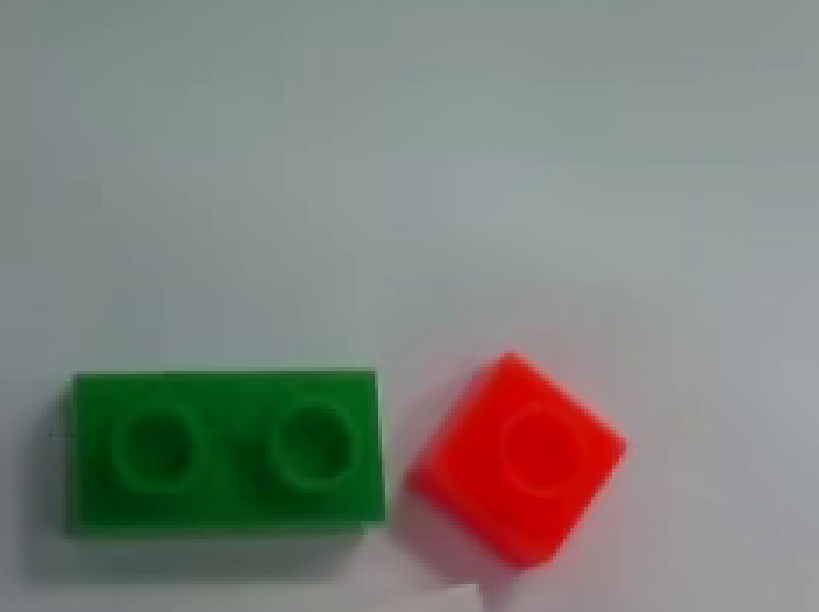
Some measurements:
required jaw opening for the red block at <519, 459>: 16 mm
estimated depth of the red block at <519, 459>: 217 mm
